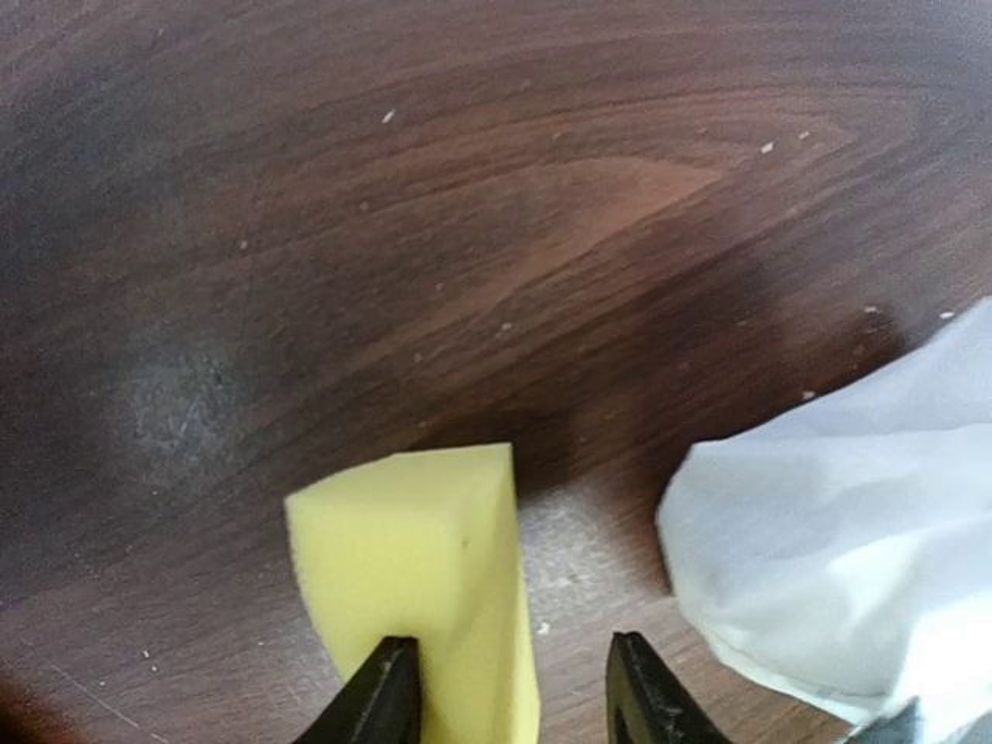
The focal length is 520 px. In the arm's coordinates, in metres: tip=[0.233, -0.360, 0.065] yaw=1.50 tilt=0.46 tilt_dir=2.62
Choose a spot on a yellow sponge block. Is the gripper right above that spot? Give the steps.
Yellow sponge block: at (405, 541)
Spot straight below the gripper: (475, 565)
Offset right in the picture ≈ -0.020 m
Offset up in the picture ≈ 0.027 m
Picture right, in the arm's axes = (cos(yaw), sin(yaw)) = (cos(1.50), sin(1.50)) = (0.071, 0.997)
Picture up, in the arm's axes = (-sin(yaw), cos(yaw)) = (-0.997, 0.071)
Move = offset right · picture right + offset up · picture up = -0.020 · (0.071, 0.997) + 0.027 · (-0.997, 0.071) = (-0.028, -0.018) m
New position = tip + move = (0.233, -0.360) + (-0.028, -0.018) = (0.205, -0.378) m
Length of the move = √((-0.028)² + (-0.018)²) = 0.033 m
Lined up (within 0.02 m)? 0.033 ≥ 0.02, so no
